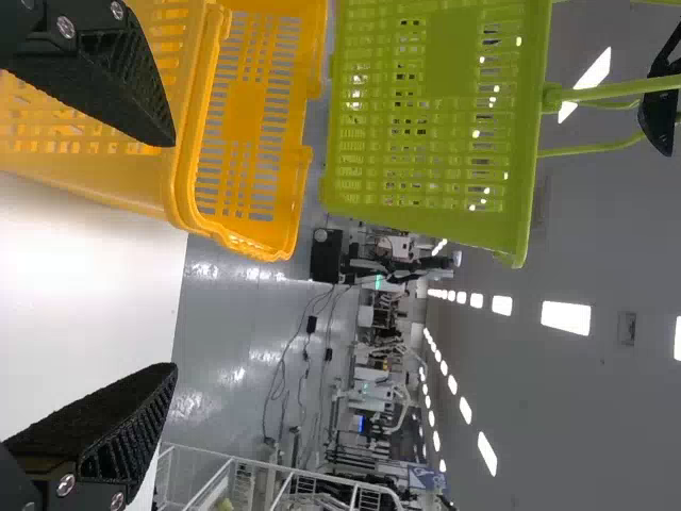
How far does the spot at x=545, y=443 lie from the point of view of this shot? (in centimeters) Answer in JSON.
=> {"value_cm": 440.5}
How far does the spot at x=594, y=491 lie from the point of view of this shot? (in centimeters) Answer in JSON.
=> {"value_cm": 334.5}
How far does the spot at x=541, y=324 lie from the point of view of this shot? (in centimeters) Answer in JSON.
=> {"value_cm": 489.1}
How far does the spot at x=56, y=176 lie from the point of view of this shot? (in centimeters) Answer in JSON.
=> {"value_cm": 29.8}
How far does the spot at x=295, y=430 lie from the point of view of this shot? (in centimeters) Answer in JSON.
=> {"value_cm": 449.8}
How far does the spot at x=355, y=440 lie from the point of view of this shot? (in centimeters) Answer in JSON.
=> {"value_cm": 825.0}
